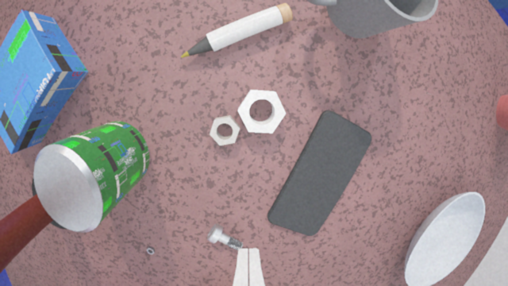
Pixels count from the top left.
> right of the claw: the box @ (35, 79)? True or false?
False.
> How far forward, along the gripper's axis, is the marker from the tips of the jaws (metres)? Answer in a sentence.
The axial distance from the jaws to the marker is 0.114 m.
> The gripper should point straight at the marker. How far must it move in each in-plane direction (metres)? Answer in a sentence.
You point straight at the marker after moving 0.005 m left and 0.141 m up.
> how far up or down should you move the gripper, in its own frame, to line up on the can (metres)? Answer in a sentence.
In the tool frame, the up-or-down offset from the tool line to the can is 0.038 m up.
